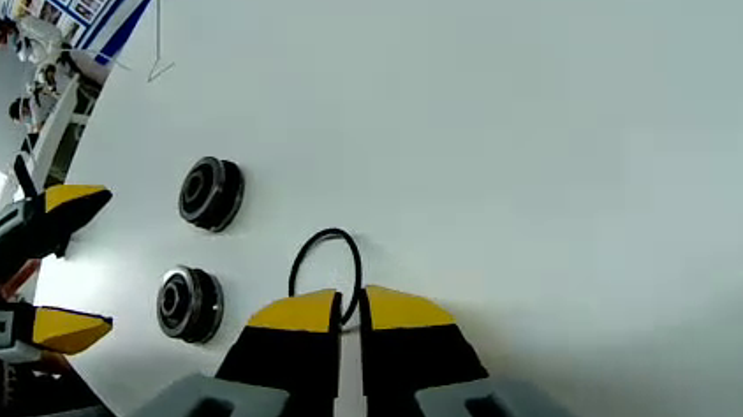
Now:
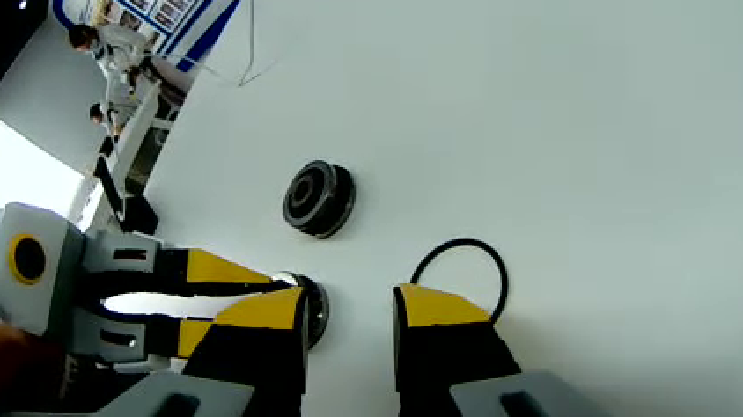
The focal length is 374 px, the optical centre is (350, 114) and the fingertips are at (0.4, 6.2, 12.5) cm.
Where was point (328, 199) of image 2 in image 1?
[217, 194]
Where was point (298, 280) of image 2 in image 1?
[193, 273]
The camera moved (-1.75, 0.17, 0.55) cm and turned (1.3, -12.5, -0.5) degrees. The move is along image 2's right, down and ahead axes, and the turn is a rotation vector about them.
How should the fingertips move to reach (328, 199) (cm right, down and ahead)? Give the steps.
In image 1: (217, 194)
Lens distortion: too large to triangulate
Estimated depth ≈ 18.7 cm
Right of the camera ≈ -1.1 cm
Down from the camera ≈ 4.4 cm
From the fingertips = (right, down, depth) - fingertips = (-1.1, 4.4, 18.7) - (0.4, 6.2, 12.5) = (-1.5, -1.8, 6.2) cm
Between the fingers? no
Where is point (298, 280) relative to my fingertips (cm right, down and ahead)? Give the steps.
In image 1: (193, 273)
Lens distortion: too large to triangulate
Estimated depth ≈ 16.9 cm
Right of the camera ≈ -2.6 cm
Down from the camera ≈ 8.2 cm
From the fingertips = (right, down, depth) - fingertips = (-2.6, 8.2, 16.9) - (0.4, 6.2, 12.5) = (-3.0, 2.0, 4.4) cm
Between the fingers? no
